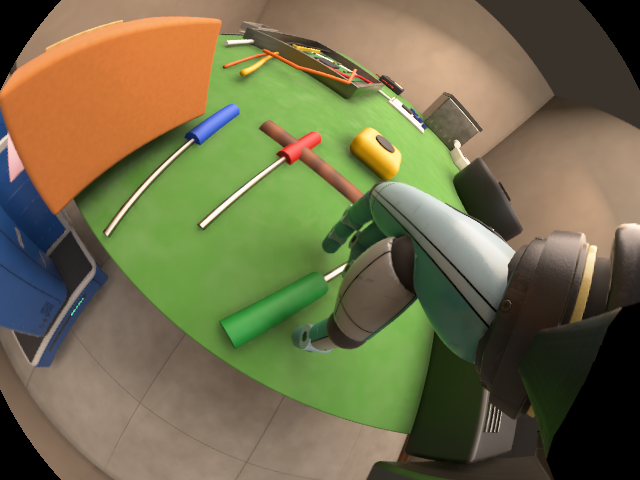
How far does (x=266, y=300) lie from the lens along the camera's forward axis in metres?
0.178

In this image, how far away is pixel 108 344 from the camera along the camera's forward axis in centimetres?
46.8

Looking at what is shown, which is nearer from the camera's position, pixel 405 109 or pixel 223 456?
pixel 223 456

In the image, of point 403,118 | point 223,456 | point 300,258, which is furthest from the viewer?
point 403,118

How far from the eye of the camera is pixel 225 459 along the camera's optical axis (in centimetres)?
47.3

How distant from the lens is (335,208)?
29.6 cm

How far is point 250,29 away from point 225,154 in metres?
0.705

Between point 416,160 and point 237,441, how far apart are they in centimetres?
128.4

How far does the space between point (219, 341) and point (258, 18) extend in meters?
4.037

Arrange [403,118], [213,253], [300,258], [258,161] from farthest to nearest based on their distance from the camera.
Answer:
[403,118] > [258,161] > [300,258] > [213,253]

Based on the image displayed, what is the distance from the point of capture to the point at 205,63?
152mm

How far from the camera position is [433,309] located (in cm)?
6.4

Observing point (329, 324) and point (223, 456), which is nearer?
point (329, 324)

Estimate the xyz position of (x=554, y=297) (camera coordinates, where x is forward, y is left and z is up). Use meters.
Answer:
(0.026, -0.053, -0.013)

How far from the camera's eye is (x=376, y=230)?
16.9 cm

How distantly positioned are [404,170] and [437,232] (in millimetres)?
511

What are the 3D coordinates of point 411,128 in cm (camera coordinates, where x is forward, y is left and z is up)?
(88.6, -45.2, 55.1)

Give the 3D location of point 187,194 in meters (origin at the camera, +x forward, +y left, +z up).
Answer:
(0.191, 0.140, 0.048)

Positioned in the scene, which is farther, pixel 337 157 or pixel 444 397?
pixel 337 157

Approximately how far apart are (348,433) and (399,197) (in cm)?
122.2

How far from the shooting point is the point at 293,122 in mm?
355

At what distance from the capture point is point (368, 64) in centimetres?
207.7

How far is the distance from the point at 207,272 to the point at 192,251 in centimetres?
2.5
